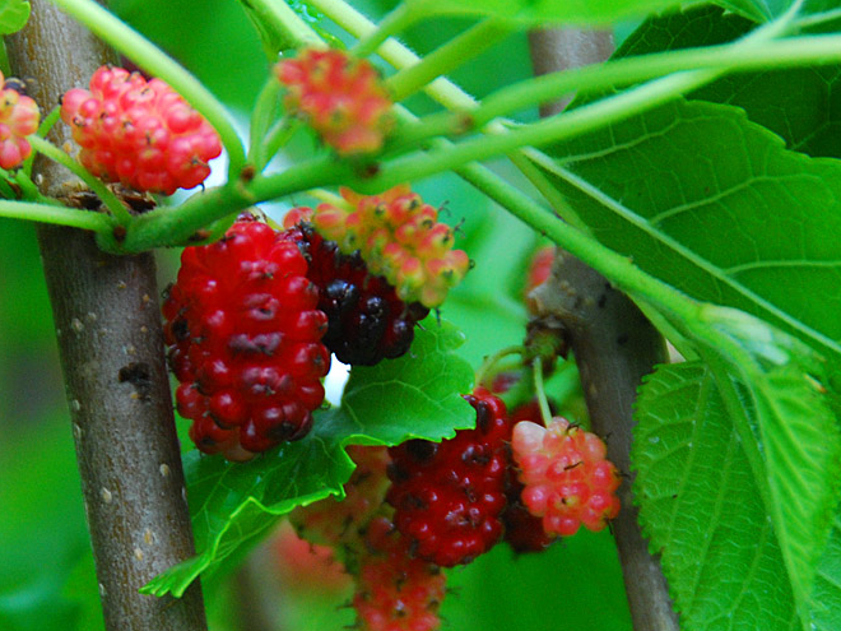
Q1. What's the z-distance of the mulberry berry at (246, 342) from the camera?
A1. around 17.3 centimeters

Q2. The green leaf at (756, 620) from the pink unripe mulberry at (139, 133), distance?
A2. around 7.8 centimeters

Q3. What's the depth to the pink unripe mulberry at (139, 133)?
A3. around 16.6 centimeters

